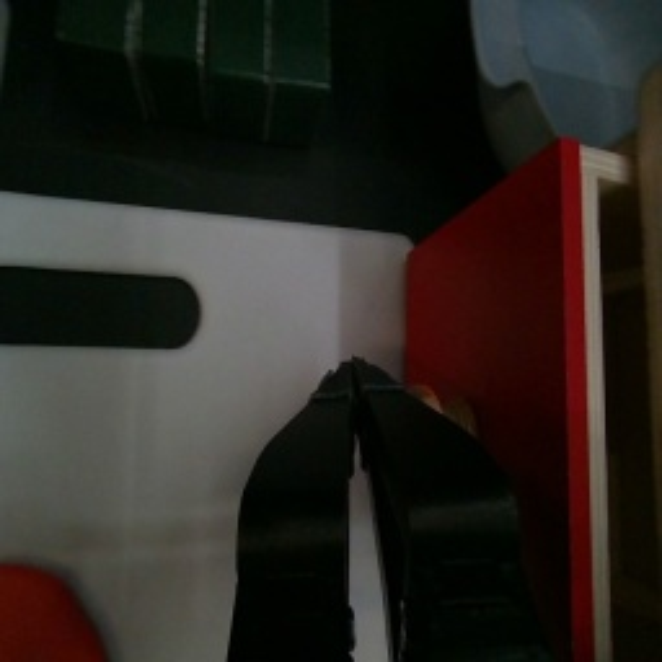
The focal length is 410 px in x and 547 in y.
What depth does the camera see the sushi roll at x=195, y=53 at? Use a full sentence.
In camera coordinates, the sushi roll at x=195, y=53 has a depth of 159 mm.
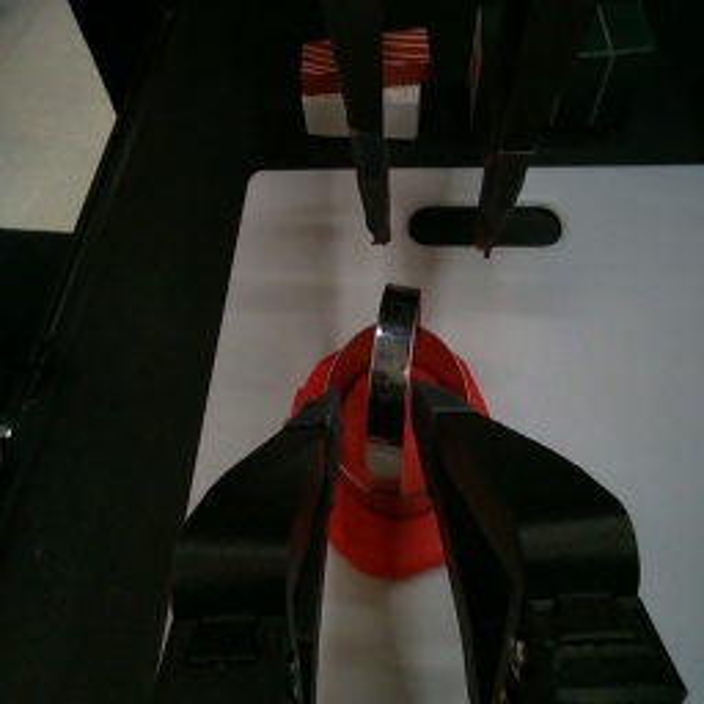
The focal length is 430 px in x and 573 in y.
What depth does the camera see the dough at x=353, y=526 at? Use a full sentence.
In camera coordinates, the dough at x=353, y=526 has a depth of 185 mm.
